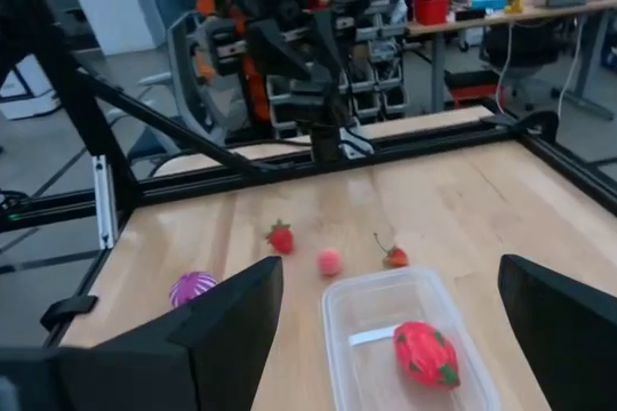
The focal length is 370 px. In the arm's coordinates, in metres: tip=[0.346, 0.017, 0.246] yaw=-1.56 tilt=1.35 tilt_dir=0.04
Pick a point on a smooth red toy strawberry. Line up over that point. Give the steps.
Smooth red toy strawberry: pixel (280, 238)
Where the gripper would land: below the picture
Offset right in the picture ≈ -0.141 m
Offset up in the picture ≈ 0.316 m
Picture right, in the arm's axes = (cos(yaw), sin(yaw)) = (cos(-1.56), sin(-1.56)) = (0.011, -1.000)
Picture up, in the arm's axes = (-sin(yaw), cos(yaw)) = (1.000, 0.011)
Move = offset right × picture right + offset up × picture up = -0.141 × (0.011, -1.000) + 0.316 × (1.000, 0.011) = (0.314, 0.144) m
Goal = tip + move = (0.346, 0.017) + (0.314, 0.144) = (0.660, 0.161) m
Length of the move = √(0.314² + 0.144²) = 0.345 m
Lined up before moving (within 0.02 m)? 0.345 ≥ 0.02, so no
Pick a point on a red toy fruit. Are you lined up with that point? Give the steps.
Red toy fruit: pixel (425, 349)
Where the gripper would land: below the picture
Offset right in the picture ≈ 0.024 m
Offset up in the picture ≈ 0.116 m
Picture right, in the arm's axes = (cos(yaw), sin(yaw)) = (cos(-1.56), sin(-1.56)) = (0.011, -1.000)
Picture up, in the arm's axes = (-sin(yaw), cos(yaw)) = (1.000, 0.011)
Move = offset right × picture right + offset up × picture up = 0.024 × (0.011, -1.000) + 0.116 × (1.000, 0.011) = (0.116, -0.023) m
Goal = tip + move = (0.346, 0.017) + (0.116, -0.023) = (0.462, -0.006) m
Length of the move = √(0.116² + (-0.023)²) = 0.118 m
Lined up (within 0.02 m)? 0.118 ≥ 0.02, so no
